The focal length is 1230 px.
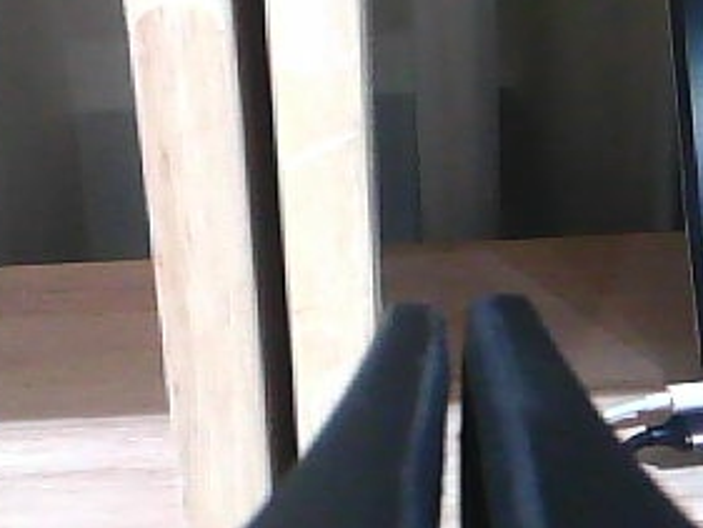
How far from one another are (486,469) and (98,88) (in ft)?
1.89

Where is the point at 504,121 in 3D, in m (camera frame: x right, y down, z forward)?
(0.078, -0.072, 0.633)

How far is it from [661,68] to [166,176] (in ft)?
1.40

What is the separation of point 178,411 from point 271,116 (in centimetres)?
6.2

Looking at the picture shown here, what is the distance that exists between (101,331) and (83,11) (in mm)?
189

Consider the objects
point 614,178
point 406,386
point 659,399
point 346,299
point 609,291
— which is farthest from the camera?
point 614,178

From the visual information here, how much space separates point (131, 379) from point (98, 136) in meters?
0.20

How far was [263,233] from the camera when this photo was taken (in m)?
0.24

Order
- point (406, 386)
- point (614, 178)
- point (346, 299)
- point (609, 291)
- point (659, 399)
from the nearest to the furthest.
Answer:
point (406, 386) → point (346, 299) → point (659, 399) → point (609, 291) → point (614, 178)

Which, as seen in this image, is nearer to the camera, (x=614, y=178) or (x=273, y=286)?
(x=273, y=286)

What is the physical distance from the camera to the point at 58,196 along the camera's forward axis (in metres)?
0.67

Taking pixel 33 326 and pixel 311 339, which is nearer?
pixel 311 339

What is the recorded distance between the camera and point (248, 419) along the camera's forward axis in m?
0.25

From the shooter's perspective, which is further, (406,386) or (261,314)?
(261,314)

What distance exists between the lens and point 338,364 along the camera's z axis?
0.800ft

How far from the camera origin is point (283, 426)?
0.25m

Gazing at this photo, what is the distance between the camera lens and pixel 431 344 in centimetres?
10.8

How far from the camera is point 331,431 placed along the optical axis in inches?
3.74

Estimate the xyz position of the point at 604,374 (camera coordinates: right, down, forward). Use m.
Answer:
(0.093, 0.041, 0.464)

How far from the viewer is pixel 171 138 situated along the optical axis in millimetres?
232

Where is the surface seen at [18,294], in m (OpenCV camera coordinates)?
(-0.142, 0.011, 0.560)

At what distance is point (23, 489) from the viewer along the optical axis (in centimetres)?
43.0

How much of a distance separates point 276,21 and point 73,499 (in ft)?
0.80
